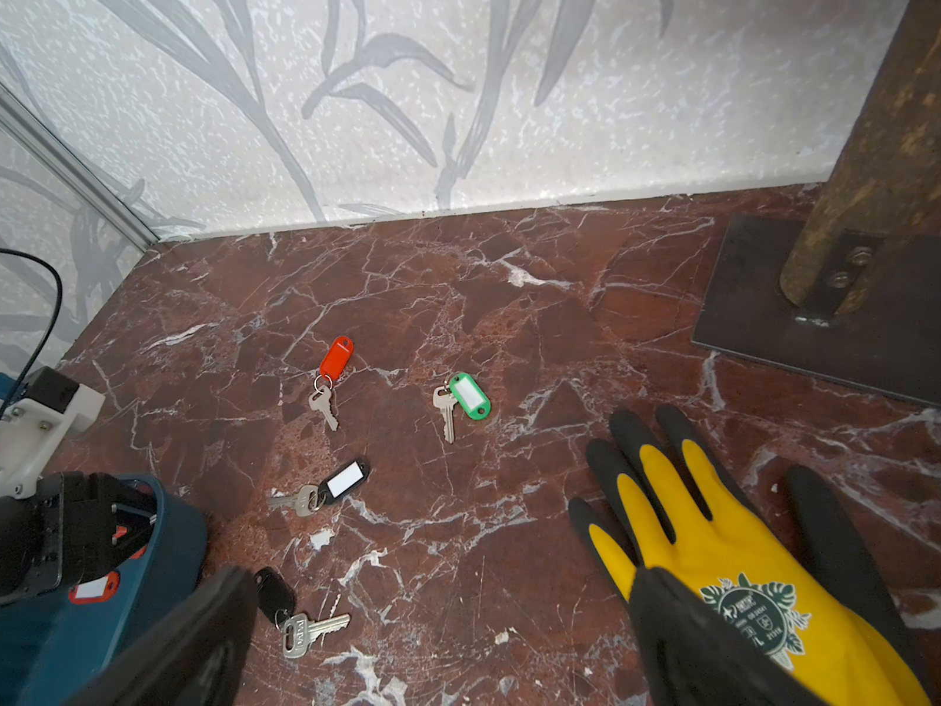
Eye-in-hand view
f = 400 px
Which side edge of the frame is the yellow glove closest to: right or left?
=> Right.
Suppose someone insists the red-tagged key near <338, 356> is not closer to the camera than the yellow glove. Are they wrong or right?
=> Right.
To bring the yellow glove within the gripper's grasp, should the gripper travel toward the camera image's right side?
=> Yes.
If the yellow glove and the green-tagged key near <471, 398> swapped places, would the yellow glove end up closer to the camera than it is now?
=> No.
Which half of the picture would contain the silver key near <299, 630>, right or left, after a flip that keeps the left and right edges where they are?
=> Left.
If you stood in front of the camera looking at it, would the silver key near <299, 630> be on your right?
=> Yes.
